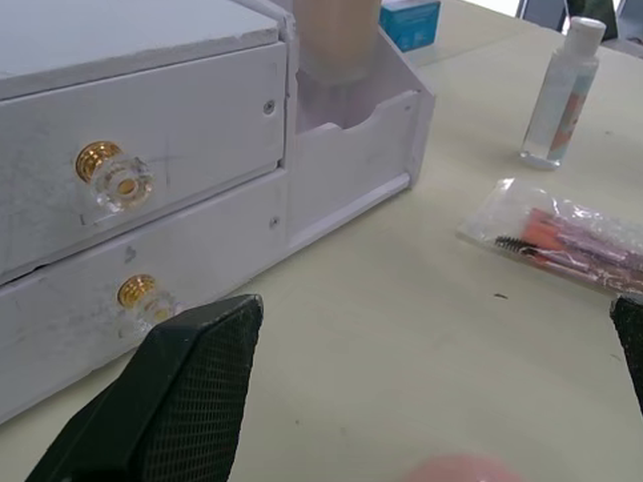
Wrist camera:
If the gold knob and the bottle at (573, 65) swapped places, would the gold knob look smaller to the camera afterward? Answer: Yes.
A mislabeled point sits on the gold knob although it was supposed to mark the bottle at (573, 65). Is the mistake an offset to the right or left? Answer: Left.
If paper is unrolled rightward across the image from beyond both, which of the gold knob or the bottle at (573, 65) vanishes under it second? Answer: The bottle.
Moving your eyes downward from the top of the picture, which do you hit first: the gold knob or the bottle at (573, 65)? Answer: The bottle.
